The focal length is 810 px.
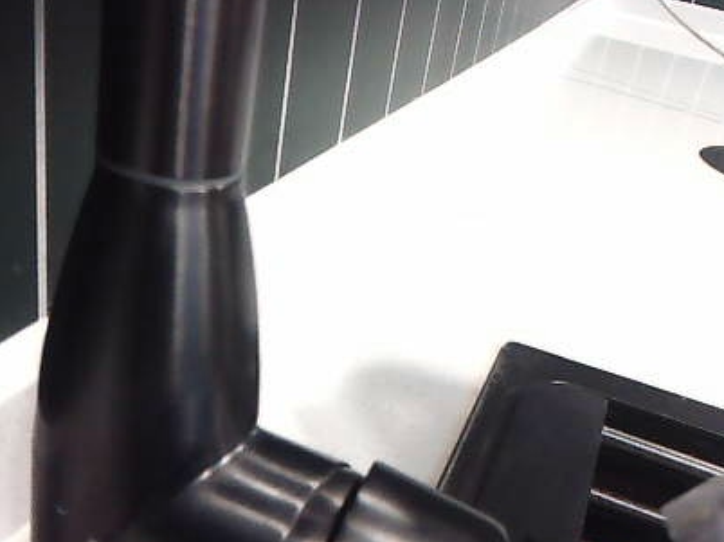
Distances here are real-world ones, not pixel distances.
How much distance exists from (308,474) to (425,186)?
45.0 centimetres

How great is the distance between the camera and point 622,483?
14.02 inches

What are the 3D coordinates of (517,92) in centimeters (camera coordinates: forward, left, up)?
(84.3, -16.3, 18.7)

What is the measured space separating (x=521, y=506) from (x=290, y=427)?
0.302 feet

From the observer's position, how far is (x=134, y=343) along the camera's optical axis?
0.141 metres

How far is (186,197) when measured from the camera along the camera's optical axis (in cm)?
13.7

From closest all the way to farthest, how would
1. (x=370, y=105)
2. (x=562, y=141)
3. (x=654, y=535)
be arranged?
1. (x=654, y=535)
2. (x=370, y=105)
3. (x=562, y=141)

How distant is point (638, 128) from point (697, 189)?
18.7 centimetres

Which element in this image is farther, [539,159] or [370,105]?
[539,159]

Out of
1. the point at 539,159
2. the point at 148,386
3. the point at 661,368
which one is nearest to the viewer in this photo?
the point at 148,386

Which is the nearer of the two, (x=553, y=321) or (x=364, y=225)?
(x=553, y=321)

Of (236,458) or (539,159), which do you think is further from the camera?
(539,159)

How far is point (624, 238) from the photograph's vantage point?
562mm

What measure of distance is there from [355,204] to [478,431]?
0.189m

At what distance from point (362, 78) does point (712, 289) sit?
0.848ft

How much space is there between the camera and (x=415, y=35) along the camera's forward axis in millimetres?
527

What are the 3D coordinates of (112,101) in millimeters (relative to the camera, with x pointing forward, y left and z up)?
(133, 39, 26)

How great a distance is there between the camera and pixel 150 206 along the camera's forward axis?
135mm

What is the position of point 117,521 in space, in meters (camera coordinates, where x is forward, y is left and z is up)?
(0.153, 0.044, -0.045)

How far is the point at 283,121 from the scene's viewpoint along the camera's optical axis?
1.226 ft

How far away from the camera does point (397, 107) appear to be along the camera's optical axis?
53.6 centimetres

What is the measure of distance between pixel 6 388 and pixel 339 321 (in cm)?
18.5

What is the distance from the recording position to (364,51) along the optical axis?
44.7 cm
